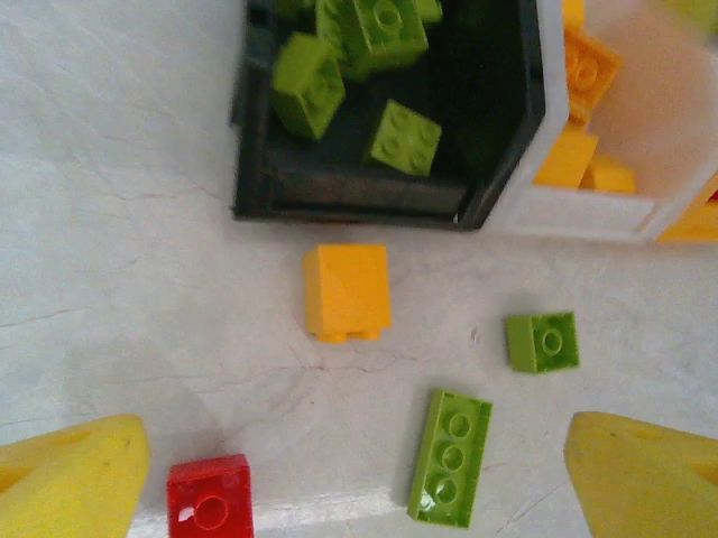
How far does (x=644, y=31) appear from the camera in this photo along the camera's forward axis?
10.16 inches

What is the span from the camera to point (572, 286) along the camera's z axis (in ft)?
0.90

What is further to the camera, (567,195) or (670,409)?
(670,409)

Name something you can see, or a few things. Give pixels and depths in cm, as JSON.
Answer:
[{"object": "tabletop", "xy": [113, 224], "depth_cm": 19.1}]

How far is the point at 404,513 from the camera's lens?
0.22 m

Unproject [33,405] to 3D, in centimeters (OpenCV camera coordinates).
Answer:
(-12.8, 5.4, 17.4)

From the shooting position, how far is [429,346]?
23.6 cm

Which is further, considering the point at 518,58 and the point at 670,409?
the point at 670,409

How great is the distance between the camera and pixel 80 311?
0.18 meters

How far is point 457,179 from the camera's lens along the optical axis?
20.2 centimetres

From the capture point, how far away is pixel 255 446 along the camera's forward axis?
0.20 m

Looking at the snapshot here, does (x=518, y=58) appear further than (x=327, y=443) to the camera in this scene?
No

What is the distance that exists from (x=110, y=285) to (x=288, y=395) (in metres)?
0.09

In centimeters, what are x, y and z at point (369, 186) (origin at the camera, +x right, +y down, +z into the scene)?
(0.7, -3.6, 18.9)

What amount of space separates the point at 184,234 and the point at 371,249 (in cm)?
8.6

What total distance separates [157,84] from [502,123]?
0.16 m

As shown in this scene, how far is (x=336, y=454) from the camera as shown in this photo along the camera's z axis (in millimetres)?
213

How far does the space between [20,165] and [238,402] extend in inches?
5.39
